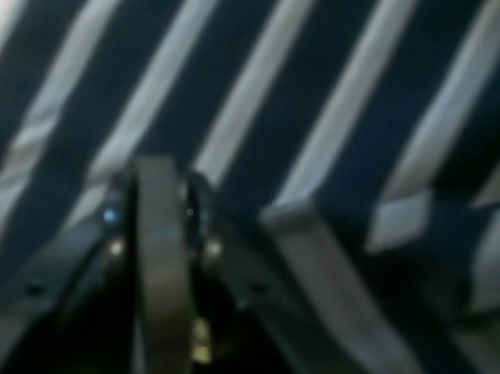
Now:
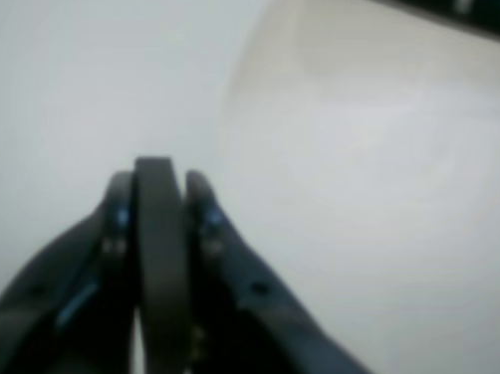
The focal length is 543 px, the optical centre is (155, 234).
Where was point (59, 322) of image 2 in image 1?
on the gripper
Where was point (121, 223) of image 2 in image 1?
on the gripper
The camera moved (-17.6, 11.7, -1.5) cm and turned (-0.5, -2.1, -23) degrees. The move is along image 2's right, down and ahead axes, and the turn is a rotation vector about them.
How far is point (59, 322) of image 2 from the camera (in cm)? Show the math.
Same point in image 1: it moves with the camera, so can't triangulate
Estimated depth: about 7.9 cm
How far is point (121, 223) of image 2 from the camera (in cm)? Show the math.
Same point in image 1: it moves with the camera, so can't triangulate
Estimated depth: about 10.1 cm
